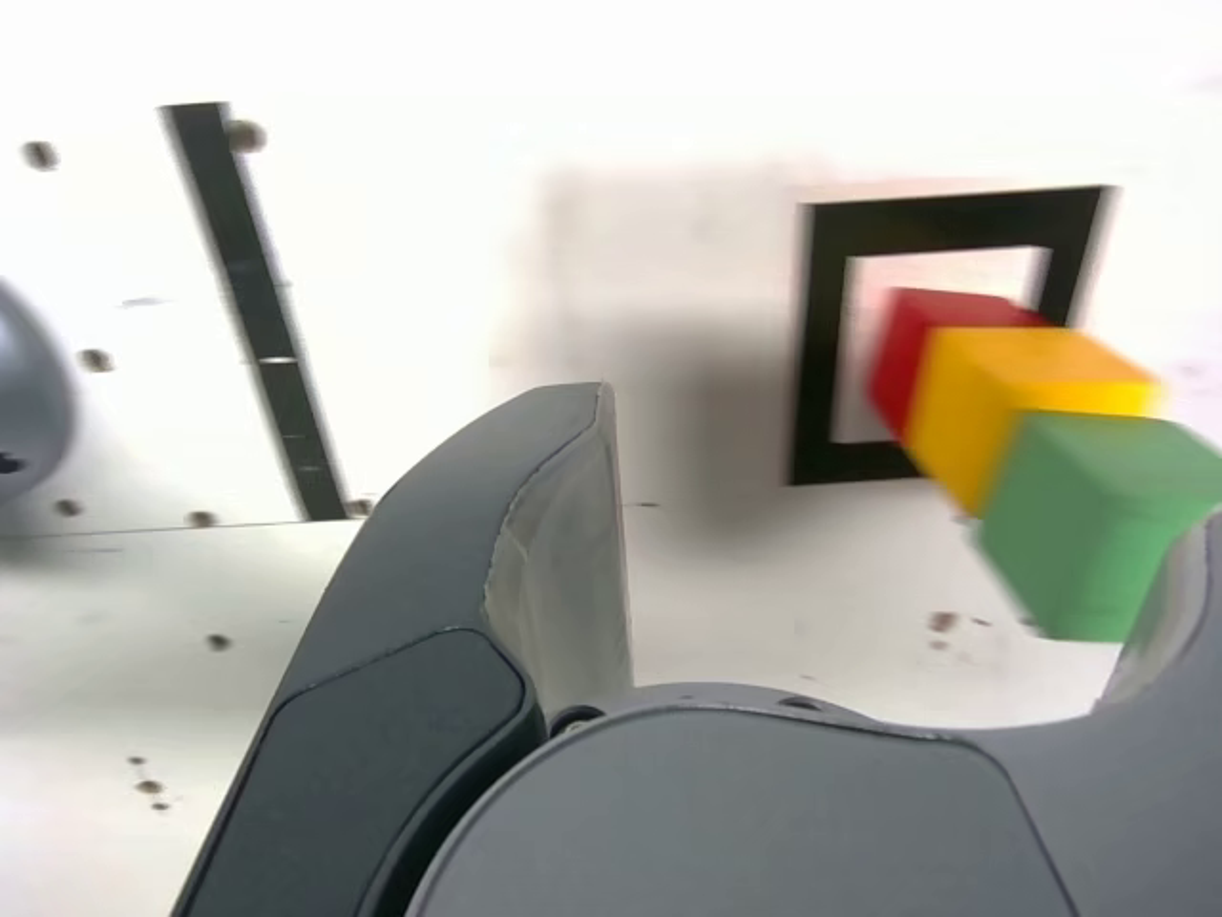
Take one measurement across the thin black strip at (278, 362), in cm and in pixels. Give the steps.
True span ~ 14.7 cm
Edge pixels: (192, 105), (330, 518)
Span in the image = sqrt((330 - 192)**2 + (518 - 105)**2) = 435 px
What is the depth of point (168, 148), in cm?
22.1
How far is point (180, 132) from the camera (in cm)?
21.9
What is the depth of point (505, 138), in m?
0.22
